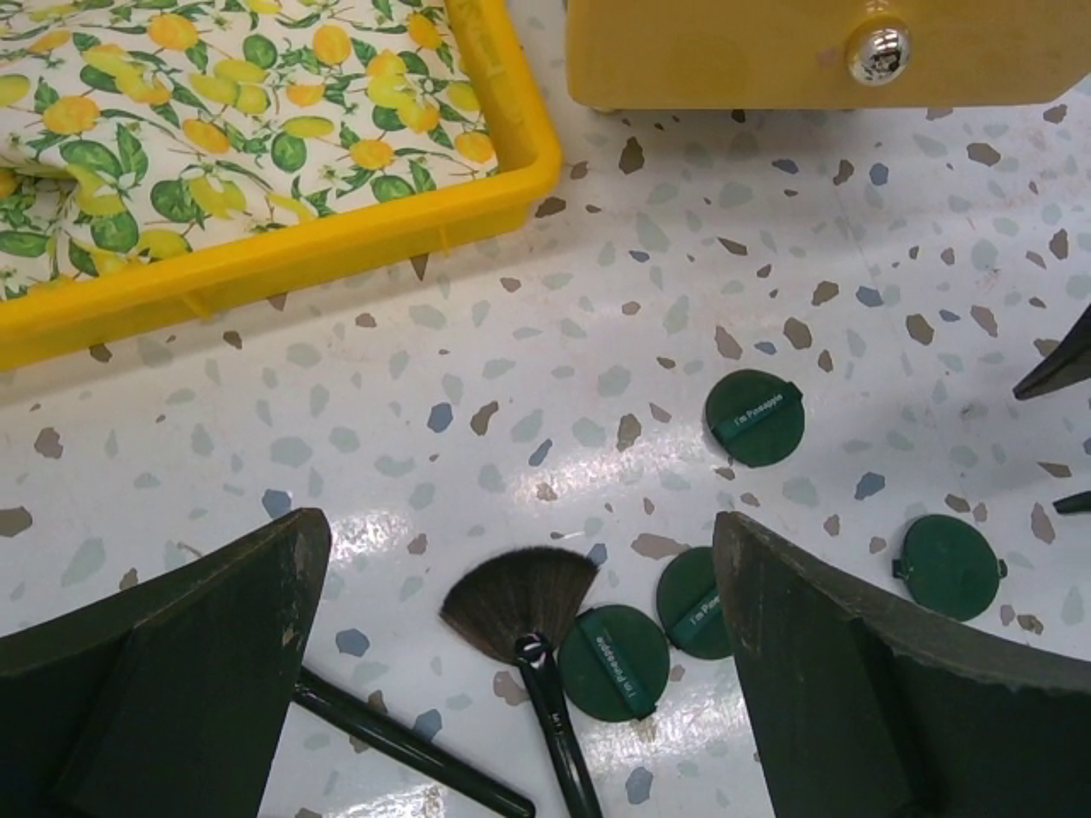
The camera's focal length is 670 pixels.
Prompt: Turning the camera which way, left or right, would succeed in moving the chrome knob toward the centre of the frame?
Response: right

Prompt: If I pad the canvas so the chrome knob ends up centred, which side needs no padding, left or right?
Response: left

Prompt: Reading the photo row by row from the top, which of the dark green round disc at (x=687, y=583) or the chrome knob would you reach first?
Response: the chrome knob

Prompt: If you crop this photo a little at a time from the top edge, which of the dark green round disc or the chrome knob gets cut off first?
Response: the chrome knob

